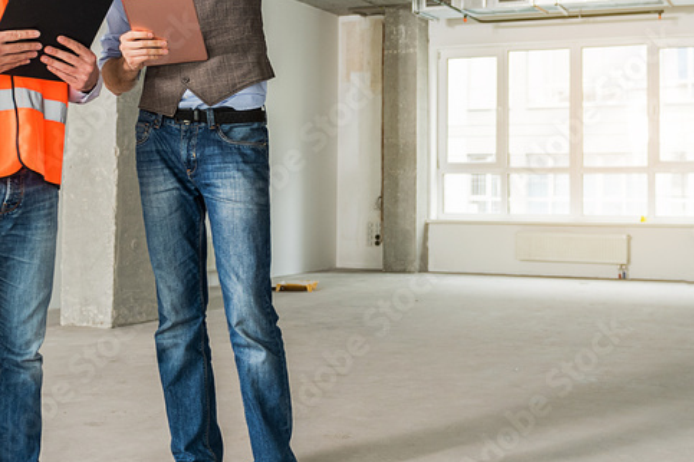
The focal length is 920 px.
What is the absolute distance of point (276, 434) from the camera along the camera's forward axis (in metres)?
2.17

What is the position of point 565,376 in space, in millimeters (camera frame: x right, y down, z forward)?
(968, 642, 4072)

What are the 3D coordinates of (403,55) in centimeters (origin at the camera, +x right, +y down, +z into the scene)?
(63, -198, 1021)

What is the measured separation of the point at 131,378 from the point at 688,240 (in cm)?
662

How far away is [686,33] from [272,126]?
4320 mm

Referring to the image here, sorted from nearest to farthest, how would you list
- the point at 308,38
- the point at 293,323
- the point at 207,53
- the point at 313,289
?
the point at 207,53, the point at 293,323, the point at 313,289, the point at 308,38

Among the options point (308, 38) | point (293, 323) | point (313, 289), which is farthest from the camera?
point (308, 38)

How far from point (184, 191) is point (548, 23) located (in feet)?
26.9

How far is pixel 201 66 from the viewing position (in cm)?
208

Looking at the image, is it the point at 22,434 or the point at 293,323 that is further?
the point at 293,323

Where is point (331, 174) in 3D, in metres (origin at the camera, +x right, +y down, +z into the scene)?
(-0.17, -0.66, 10.62)

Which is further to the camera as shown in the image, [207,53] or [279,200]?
[279,200]

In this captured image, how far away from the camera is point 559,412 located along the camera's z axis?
3376mm

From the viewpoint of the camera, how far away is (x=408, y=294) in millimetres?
7827

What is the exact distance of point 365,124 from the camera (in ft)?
34.7

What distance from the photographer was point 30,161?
200cm

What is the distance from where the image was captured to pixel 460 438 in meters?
3.02

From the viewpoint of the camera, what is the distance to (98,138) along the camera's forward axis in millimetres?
5743

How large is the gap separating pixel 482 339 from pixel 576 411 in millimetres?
1863

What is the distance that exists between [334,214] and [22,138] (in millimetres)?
8739

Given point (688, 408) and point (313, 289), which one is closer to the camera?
point (688, 408)

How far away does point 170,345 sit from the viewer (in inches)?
89.1

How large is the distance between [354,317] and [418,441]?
3260 millimetres
